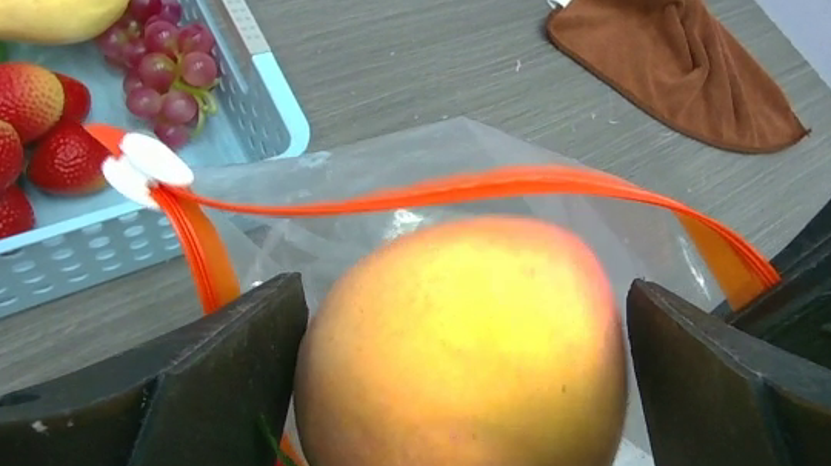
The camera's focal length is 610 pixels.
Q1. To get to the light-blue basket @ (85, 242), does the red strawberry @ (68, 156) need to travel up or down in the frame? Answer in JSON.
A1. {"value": "down"}

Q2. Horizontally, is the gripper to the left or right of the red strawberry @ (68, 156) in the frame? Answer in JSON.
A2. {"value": "right"}

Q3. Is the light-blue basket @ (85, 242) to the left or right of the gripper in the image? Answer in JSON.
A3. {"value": "left"}

